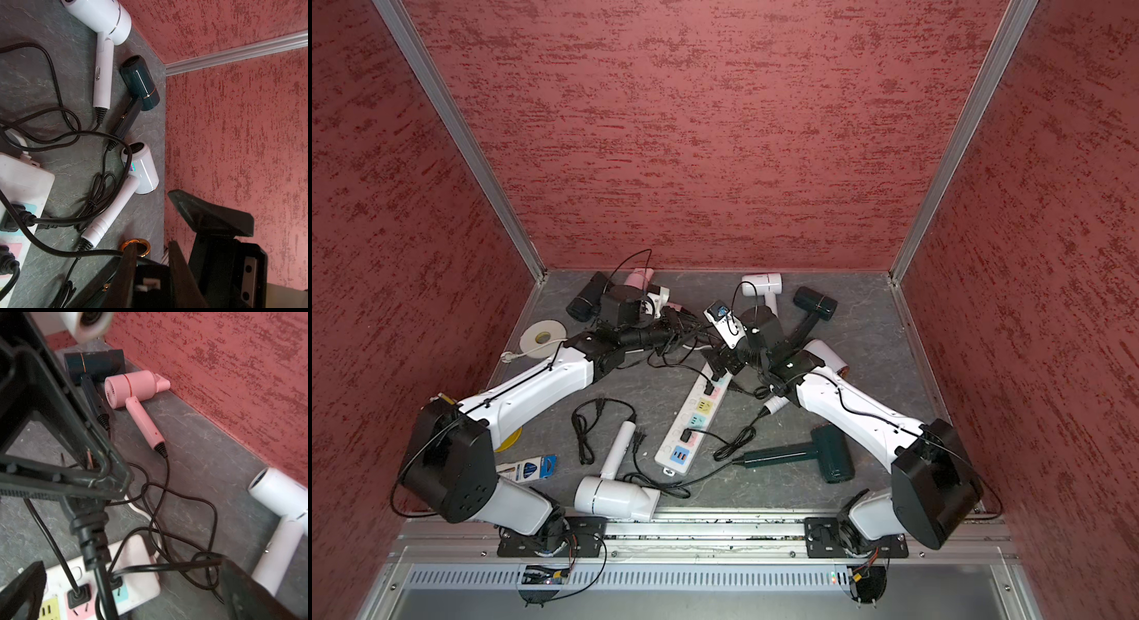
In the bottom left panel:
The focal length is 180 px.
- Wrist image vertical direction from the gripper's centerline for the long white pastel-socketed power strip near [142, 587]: down
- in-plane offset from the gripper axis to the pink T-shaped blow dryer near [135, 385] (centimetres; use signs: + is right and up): [+0.1, +6.4]
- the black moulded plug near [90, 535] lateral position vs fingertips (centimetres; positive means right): -1.8
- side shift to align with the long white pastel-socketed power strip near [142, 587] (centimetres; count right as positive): +1.1
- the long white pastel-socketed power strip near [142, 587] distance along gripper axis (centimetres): 8.8
